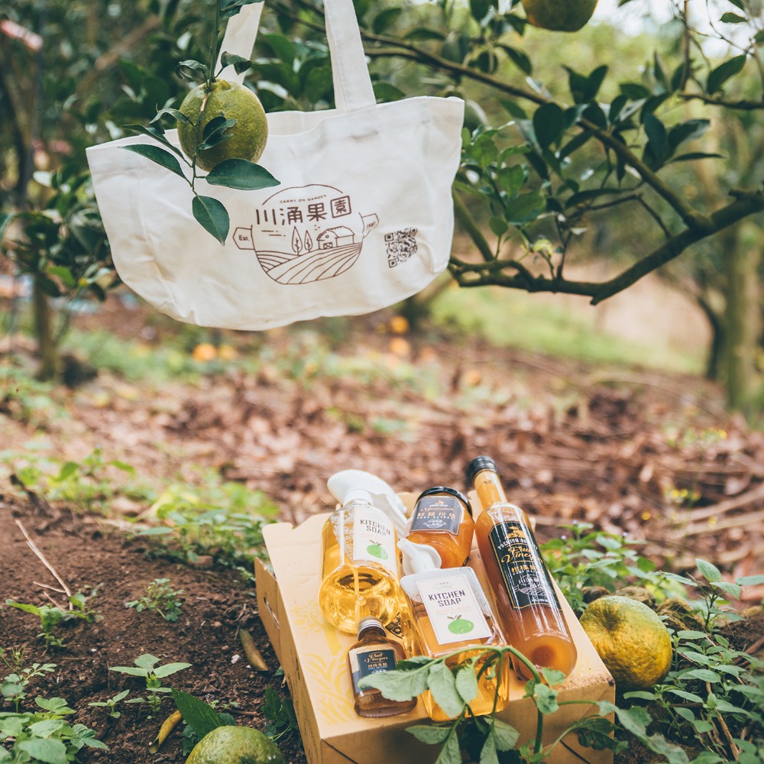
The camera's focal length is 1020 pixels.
**Question:** If you measured straight from the small glass bottle @ column 519, row 577 to the soap bottle with white label @ column 454, row 626 with a ruler, what would you get?
**Answer:** 94 millimeters

**Question:** If you measured straight from the soap dispenser pump @ column 361, row 551 to the spot at column 156, row 267 with a ruler, what would you get?
**Answer:** 375 millimeters

**Question:** If you measured straight from the spot at column 124, row 632 to the spot at column 107, row 579 with a ruler, what would you get?
**Answer:** 114 millimeters

**Question:** the depth at the soap bottle with white label @ column 454, row 626?
**Answer:** 980 millimeters

**Question:** Which one is closer to the lens, the soap dispenser pump @ column 361, row 551 or the spot at column 107, row 579, in this image?
**Answer:** the soap dispenser pump @ column 361, row 551

**Question:** Tell me the distance from the viewpoint to the small glass bottle @ column 519, row 577.
**Answer:** 1032 millimeters

**Question:** Need depth of the spot at column 156, row 267 from the camera.
**Answer:** 1097 millimeters

**Question:** What's the distance from my viewpoint to the spot at column 124, row 632?
**Answer:** 1193 millimeters

